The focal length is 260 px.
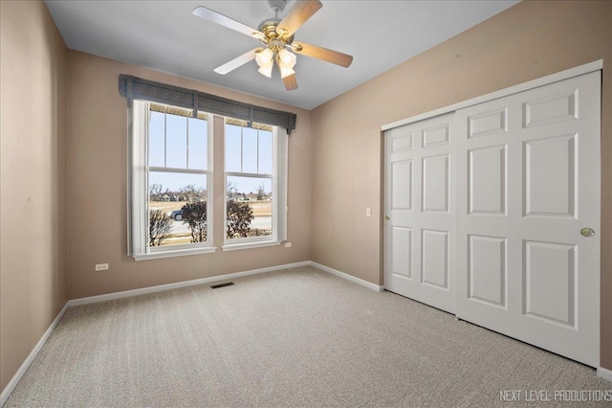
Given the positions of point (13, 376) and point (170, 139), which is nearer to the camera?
point (13, 376)

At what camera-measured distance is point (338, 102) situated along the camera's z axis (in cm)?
416

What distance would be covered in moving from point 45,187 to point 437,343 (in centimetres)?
363

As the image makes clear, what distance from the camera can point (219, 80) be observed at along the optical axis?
3641mm

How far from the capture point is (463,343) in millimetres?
2223

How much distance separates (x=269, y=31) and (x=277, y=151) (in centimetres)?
241

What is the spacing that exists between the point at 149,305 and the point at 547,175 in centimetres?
406

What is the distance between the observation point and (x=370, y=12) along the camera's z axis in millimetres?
2318

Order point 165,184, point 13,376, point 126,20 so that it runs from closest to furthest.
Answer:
point 13,376 < point 126,20 < point 165,184

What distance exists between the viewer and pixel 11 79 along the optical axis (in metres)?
1.71

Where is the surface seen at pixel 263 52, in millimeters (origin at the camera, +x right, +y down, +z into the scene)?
(-355, -1263, 2180)

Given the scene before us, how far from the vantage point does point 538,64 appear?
213cm

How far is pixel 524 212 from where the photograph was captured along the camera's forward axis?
223 cm

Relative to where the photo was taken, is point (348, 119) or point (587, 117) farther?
point (348, 119)

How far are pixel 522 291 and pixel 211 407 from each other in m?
2.54

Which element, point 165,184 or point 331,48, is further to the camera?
point 165,184

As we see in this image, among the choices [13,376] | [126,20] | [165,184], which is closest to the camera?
[13,376]

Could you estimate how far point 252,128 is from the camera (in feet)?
13.9

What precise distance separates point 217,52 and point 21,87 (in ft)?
5.71

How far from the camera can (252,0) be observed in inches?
85.0

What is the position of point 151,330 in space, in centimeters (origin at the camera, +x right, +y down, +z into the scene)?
(-142, 117, 241)

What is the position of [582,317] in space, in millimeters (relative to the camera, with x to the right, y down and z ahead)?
(2031, 831, 1919)

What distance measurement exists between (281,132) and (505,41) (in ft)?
10.0
